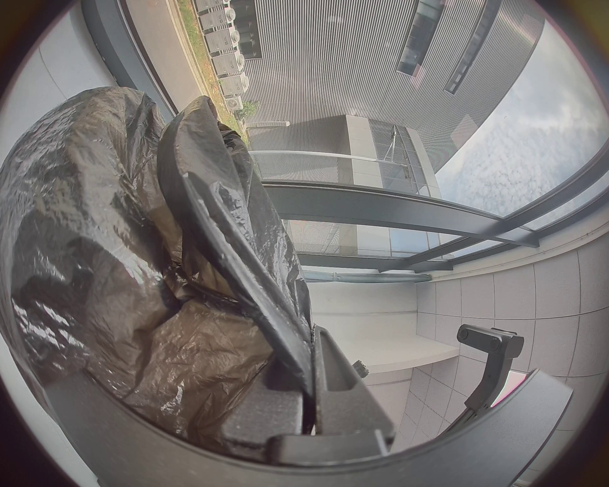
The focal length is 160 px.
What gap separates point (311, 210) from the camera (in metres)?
0.70

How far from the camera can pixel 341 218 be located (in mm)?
699

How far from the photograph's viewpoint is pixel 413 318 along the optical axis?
2.66m

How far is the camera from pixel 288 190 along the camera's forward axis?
0.73m
